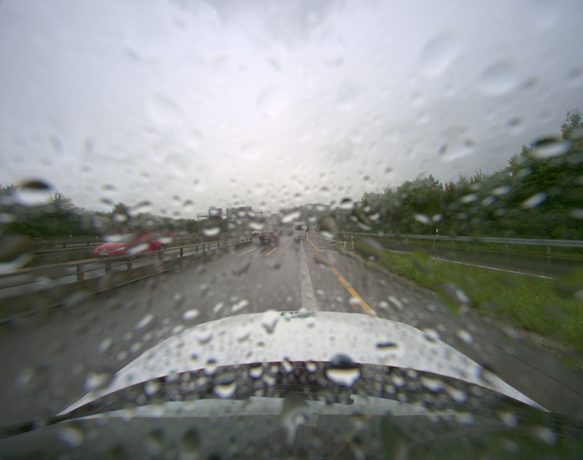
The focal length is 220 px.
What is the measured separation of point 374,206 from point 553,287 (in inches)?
1287

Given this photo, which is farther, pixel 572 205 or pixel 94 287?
pixel 572 205

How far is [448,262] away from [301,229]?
79.3 ft

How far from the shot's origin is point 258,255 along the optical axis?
20.9m

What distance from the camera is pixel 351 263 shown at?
9471 mm

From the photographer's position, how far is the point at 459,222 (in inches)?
814

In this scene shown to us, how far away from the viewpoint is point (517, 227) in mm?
16885

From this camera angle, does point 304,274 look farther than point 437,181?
No

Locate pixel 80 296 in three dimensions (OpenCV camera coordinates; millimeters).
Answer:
(-5038, 1566, 5118)

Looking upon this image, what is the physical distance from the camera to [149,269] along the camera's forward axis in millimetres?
7621

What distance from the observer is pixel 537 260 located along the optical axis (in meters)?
14.4

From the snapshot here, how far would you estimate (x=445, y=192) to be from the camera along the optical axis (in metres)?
23.7

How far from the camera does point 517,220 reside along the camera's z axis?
52.6 ft

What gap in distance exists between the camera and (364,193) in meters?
48.0

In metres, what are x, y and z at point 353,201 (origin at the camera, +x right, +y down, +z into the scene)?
(13.37, -6.26, 50.21)

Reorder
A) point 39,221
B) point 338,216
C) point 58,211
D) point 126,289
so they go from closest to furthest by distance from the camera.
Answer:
point 126,289, point 39,221, point 58,211, point 338,216

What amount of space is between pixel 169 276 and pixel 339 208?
61.5 m

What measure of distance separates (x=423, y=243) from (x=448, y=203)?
555cm

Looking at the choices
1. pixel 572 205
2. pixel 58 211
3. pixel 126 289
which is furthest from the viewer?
pixel 58 211

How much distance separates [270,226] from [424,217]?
1838cm

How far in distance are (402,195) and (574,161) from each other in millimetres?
17981

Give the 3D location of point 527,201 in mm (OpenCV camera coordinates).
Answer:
(17677, -2026, 16609)

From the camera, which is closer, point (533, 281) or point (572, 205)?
point (533, 281)
